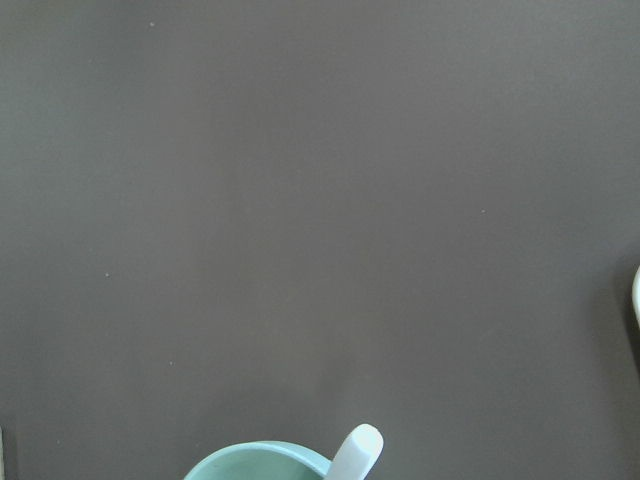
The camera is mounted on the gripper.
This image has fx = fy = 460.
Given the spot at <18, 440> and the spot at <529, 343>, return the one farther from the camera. The spot at <18, 440>.
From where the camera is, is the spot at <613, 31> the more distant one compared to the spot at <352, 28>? No.
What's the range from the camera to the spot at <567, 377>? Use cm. 25.7 cm.
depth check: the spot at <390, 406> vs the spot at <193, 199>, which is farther The spot at <193, 199>.
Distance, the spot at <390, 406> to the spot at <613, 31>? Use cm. 26.2 cm.
